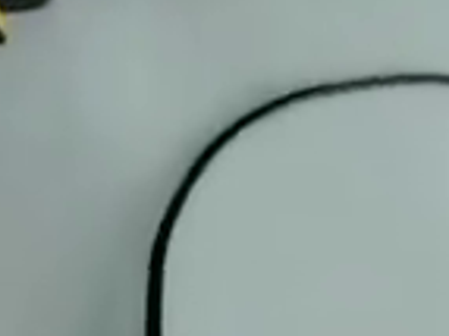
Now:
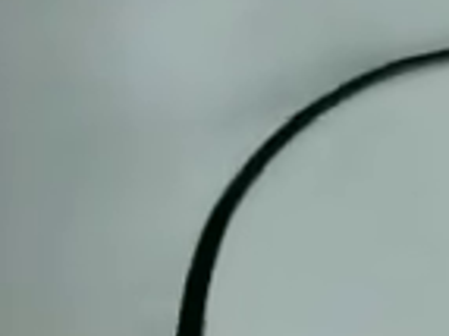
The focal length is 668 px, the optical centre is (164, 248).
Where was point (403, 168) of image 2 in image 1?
[323, 177]
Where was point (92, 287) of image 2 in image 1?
[100, 270]
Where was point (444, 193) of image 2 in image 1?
[357, 194]
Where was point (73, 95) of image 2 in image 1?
[59, 131]
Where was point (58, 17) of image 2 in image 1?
[34, 69]
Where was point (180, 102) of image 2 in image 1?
[145, 134]
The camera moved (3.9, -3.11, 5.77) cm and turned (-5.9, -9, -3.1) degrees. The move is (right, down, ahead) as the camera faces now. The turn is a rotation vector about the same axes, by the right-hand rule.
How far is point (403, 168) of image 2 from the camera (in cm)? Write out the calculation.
Same point in image 1: (323, 177)
Lens distortion: too large to triangulate
Estimated depth: about 24.5 cm
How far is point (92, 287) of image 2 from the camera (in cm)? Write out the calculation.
Same point in image 1: (100, 270)
Lens distortion: small
With the camera's turn undone = (100, 270) rotated by (5.9, 9, 3.1) degrees = (206, 200)
Disparity in x = 206 - 92 = 114 px
Pixels from centre = 206 - 164 = 42 px
Depth = (focal length * move right - pixels from centre * move ahead) / disparity = (668 * 3.9 - 42 * 5.77) / 114 = (2605.2 - 242.34) / 114 = 2362.86 / 114 = 20.7 cm
